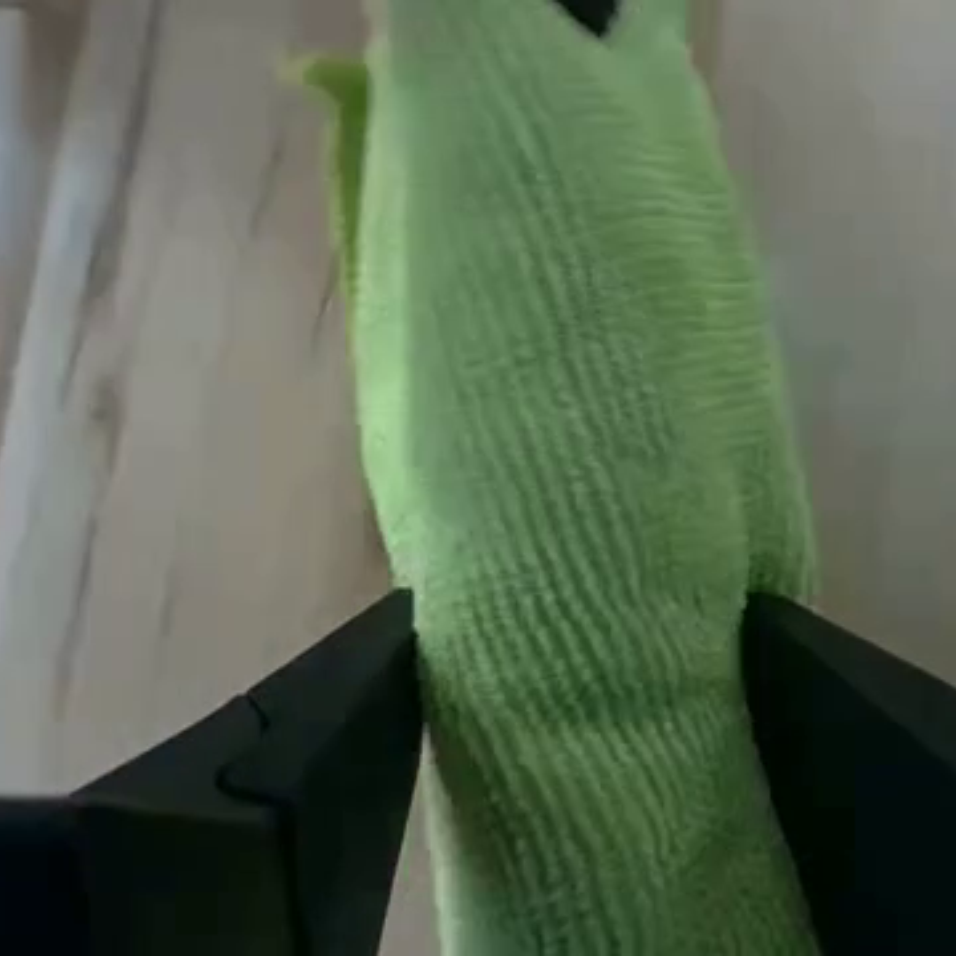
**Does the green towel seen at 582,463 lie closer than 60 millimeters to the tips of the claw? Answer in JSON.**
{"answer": true}

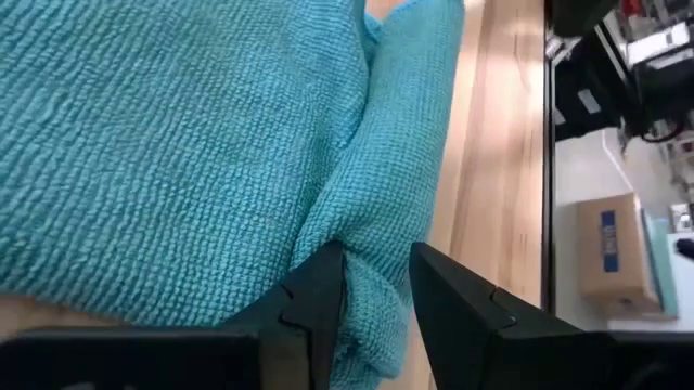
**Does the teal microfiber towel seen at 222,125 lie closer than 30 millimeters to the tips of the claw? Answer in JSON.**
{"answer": false}

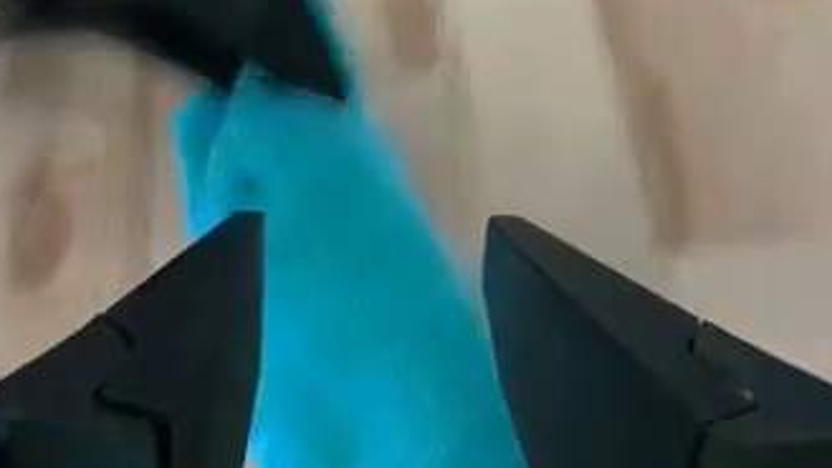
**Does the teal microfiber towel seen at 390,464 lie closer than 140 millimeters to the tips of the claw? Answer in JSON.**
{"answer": true}

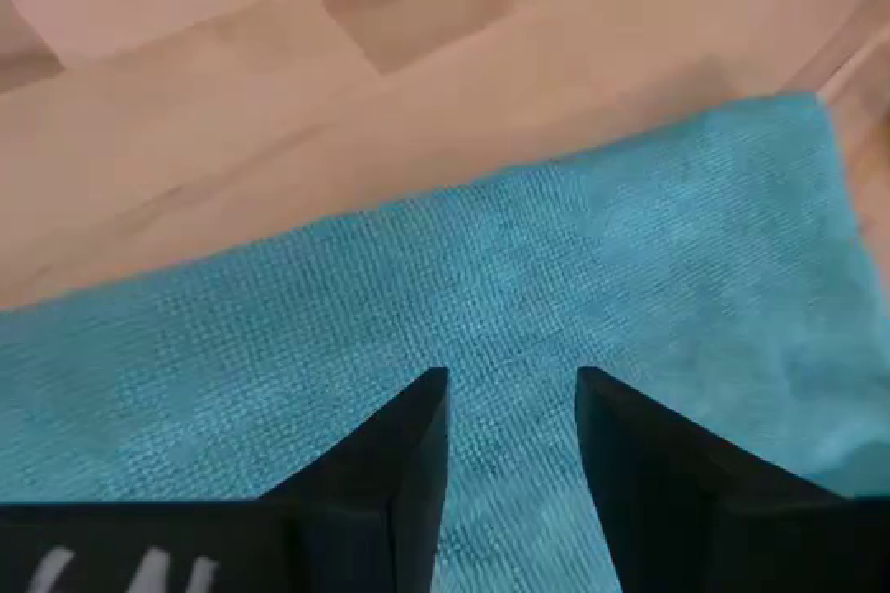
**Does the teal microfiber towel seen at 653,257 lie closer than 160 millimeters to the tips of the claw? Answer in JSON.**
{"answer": true}

